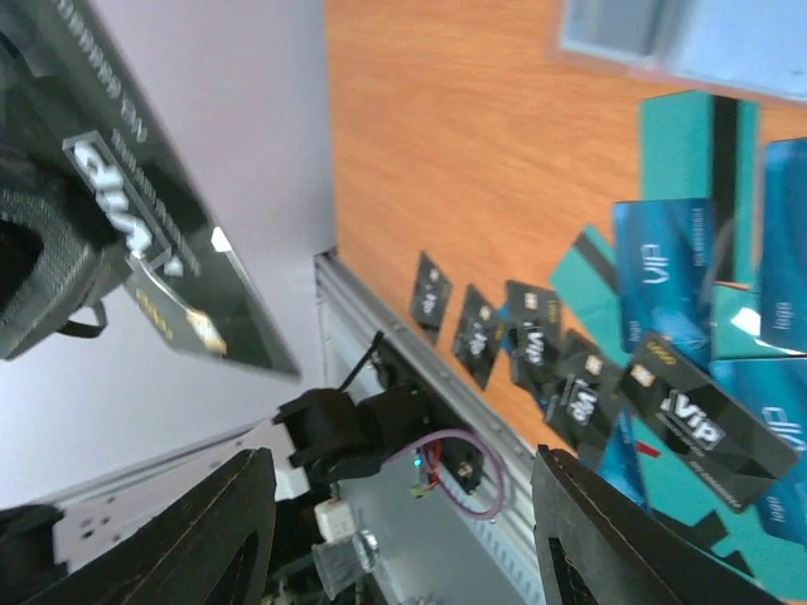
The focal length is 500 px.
Question: Is the dark card @ (481, 330) positioned on the left of my jaws?
Answer: no

Question: If someone dragged the black card @ (708, 429) to the dark card @ (481, 330), would that drag bring the object closer to the camera or farther from it?
Answer: farther

Question: Starting at the dark card @ (481, 330) in the picture, would you move down or up to reach the black card @ (708, 429)?
Answer: down

Question: Assuming the gripper does not move, does the black card @ (708, 429) need to slide leftward to line up with it?
Answer: yes

